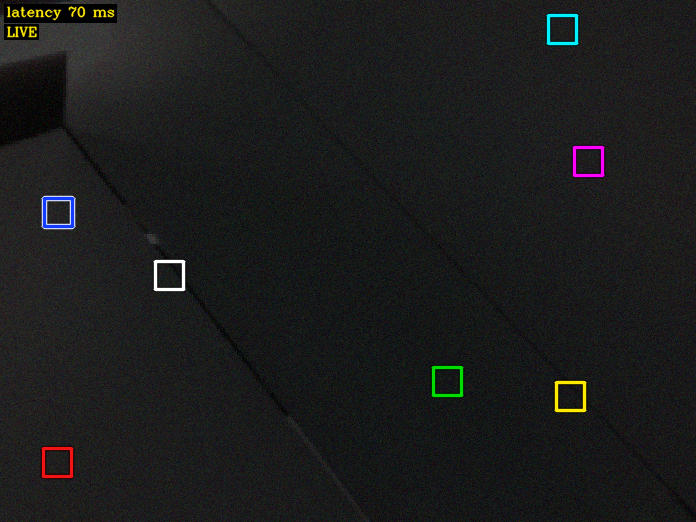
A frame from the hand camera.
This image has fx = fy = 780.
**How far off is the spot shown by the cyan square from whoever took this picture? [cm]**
That's 50.8 cm.

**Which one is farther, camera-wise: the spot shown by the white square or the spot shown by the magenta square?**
The spot shown by the white square is further away.

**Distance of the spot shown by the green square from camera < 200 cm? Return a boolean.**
true

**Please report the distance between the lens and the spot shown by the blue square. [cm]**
Roughly 110.9 cm.

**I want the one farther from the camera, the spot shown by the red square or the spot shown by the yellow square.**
The spot shown by the red square sits farther back.

